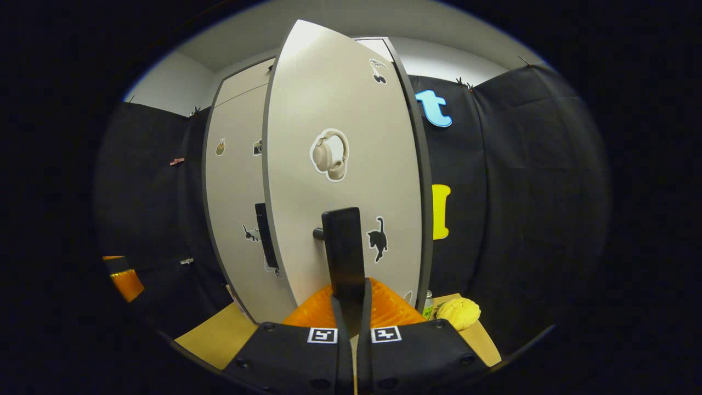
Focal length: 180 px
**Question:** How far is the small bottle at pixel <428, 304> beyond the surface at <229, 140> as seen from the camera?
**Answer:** about 14.9 cm

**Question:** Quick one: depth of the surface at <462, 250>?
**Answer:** about 80.8 cm

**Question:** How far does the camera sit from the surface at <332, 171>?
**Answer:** about 14.6 cm

